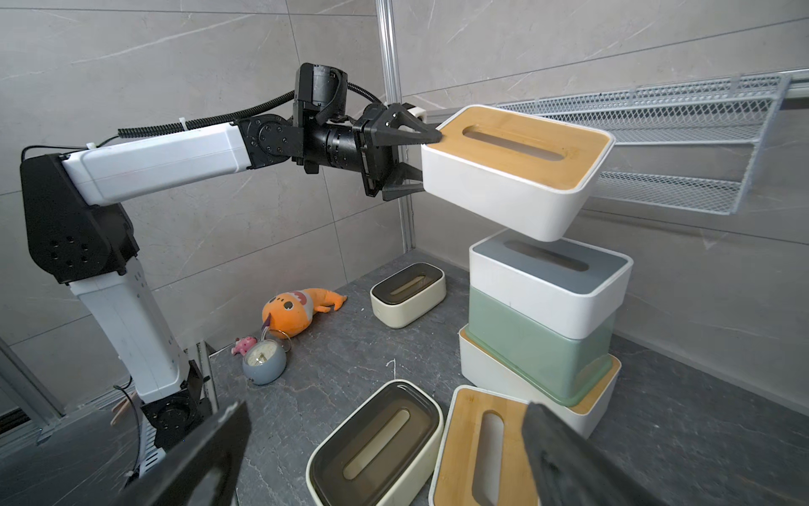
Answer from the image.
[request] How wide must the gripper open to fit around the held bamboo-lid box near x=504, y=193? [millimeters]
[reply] Maybe 168 mm.
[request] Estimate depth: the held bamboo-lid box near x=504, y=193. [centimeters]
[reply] Depth: 28.6 cm.
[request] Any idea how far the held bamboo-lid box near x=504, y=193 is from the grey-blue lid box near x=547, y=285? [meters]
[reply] The distance is about 0.130 m.
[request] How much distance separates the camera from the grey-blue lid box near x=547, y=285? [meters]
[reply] That's 0.340 m.
